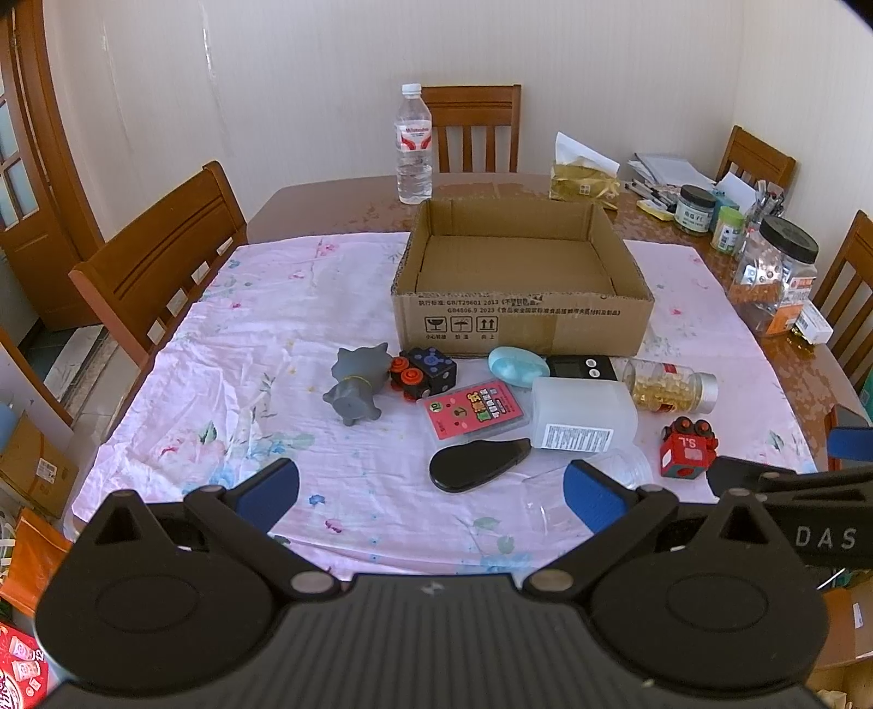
Keeping the open empty cardboard box at pixel x=524, y=322 where it is, which way must the grey toy animal be moved to reach it, right or left?
Right
In the photo, does the teal oval case at pixel x=516, y=366 lie right or left of the grey toy animal?
Right
Hey, how would you shift the black flat case at pixel x=478, y=464 so it ends up where the grey toy animal at pixel x=355, y=385 is? Use the camera's left/right, up/down and forward/back.
Left 3.9 in; up 2.4 in; forward 0.8 in
